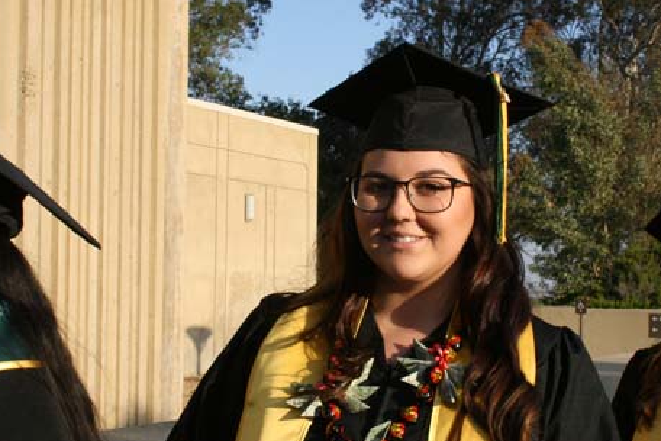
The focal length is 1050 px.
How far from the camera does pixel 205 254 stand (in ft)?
47.6

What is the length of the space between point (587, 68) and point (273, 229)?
18.2 metres

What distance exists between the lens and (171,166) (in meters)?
9.71

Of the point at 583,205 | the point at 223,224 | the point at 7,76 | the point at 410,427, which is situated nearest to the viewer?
the point at 410,427

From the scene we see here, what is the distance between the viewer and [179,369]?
32.1 feet

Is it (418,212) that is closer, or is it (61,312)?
(418,212)

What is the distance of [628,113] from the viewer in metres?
27.7

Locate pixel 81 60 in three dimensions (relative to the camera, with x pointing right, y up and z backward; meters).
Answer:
(-2.02, 1.30, -8.68)

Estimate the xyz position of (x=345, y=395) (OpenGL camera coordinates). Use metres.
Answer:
(0.03, -0.39, -2.36)

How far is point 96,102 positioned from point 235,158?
20.6ft

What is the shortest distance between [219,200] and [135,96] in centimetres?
563

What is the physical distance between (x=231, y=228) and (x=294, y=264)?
154 cm

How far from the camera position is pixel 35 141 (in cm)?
827

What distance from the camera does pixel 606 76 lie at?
3273cm

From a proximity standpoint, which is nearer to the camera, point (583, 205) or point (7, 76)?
point (7, 76)

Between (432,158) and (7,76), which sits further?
(7,76)

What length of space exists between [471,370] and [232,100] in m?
29.0

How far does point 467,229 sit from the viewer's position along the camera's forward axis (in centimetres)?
242

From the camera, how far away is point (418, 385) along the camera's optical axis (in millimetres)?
2336

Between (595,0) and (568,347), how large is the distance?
1323 inches

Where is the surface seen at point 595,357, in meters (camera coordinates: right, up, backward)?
(5.30, -2.74, -20.73)

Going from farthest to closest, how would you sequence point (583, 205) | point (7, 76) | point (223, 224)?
point (583, 205), point (223, 224), point (7, 76)

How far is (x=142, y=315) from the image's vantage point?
939 cm
